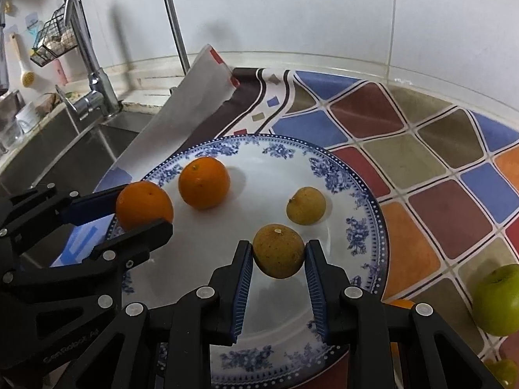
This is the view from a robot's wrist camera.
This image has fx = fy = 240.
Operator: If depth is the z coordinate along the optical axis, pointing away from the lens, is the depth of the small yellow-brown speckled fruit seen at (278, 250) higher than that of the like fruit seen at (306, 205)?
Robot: No.
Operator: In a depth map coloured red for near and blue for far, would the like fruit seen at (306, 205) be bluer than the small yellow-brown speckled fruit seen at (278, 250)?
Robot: Yes.
